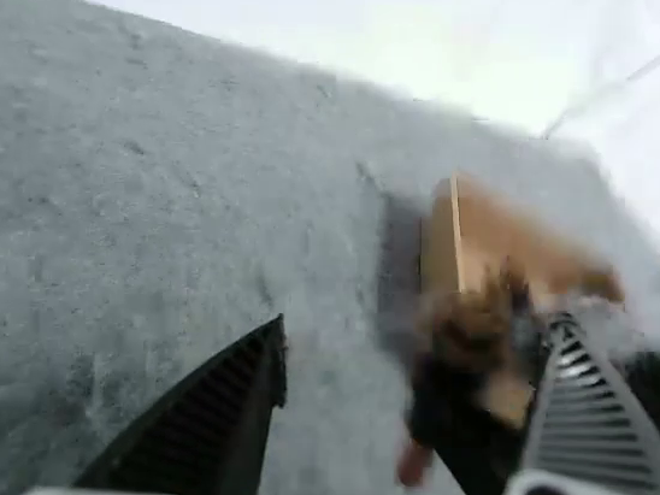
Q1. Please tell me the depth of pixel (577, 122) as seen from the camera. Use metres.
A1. Around 0.699 m.

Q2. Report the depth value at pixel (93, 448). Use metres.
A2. That's 0.190 m.

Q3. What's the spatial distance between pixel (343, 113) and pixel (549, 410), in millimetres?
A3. Close to 391 mm.

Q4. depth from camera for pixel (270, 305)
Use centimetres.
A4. About 27.6 cm from the camera.

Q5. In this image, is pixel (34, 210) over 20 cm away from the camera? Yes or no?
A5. yes

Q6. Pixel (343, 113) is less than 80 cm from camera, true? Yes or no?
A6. yes

